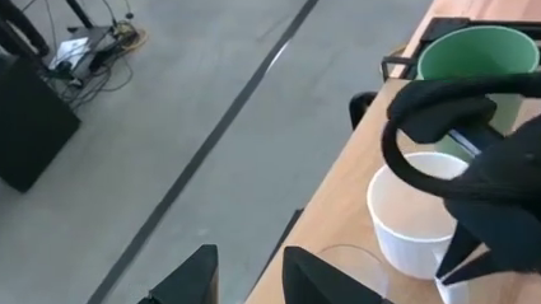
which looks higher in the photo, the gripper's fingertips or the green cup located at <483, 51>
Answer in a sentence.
The green cup located at <483, 51> is higher in the photo.
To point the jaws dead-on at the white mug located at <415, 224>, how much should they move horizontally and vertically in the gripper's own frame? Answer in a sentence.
You'd move 17.0cm to the right and 9.9cm down.
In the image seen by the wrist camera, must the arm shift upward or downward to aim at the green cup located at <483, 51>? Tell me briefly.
Up, in the camera frame.
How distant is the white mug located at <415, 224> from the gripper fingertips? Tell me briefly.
My estimate: 31.1cm.
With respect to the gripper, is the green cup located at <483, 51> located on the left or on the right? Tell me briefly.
Going by the photo, right.
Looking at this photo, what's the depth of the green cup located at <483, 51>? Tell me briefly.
Close to 37.4cm.
